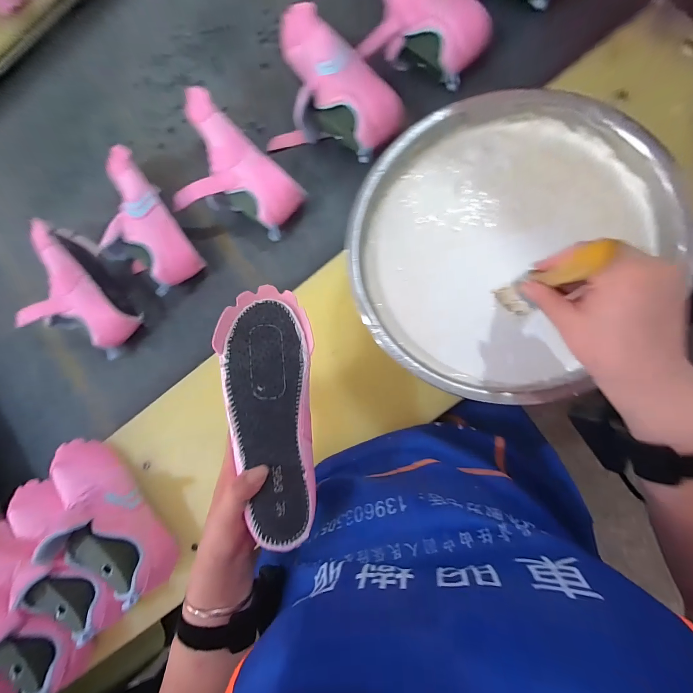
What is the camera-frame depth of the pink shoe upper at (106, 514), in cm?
44.9
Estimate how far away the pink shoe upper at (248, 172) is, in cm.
51.5
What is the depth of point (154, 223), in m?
0.508
